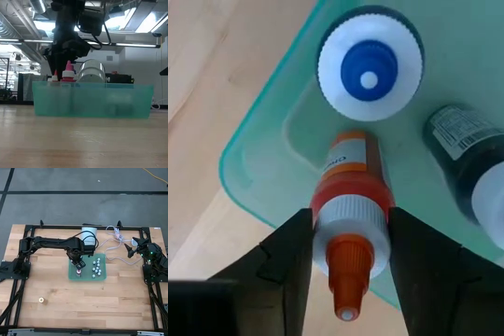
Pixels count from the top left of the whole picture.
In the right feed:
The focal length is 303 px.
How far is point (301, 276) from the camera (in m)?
0.080
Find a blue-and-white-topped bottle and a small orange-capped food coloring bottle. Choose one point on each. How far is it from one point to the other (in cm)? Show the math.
Blue-and-white-topped bottle: at (370, 64), depth ~ 7.3 cm
Small orange-capped food coloring bottle: at (348, 224), depth ~ 9.3 cm
Gap in the image plane ~ 4.2 cm
Depth gap = 9.3 - 7.3 = 2.0 cm
Total distance = sqrt(gap in the image plane**2 + depth gap**2) = sqrt(4.2**2 + 2.0**2) = 4.7 cm
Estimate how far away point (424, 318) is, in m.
0.074
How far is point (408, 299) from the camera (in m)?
0.083
